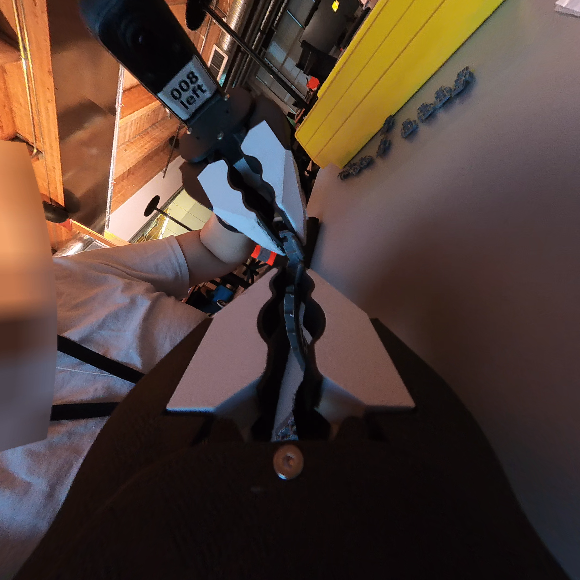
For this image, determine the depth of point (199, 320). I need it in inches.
The camera is 16.3 in from point (199, 320).

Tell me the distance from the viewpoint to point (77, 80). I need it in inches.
Looks like 109.5 in.

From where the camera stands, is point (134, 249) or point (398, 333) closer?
Point (398, 333), by the look of it.

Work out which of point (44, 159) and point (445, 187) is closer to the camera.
Should be point (445, 187).

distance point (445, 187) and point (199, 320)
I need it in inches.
Estimated: 14.6 in.

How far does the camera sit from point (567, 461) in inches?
That's 3.0 in.

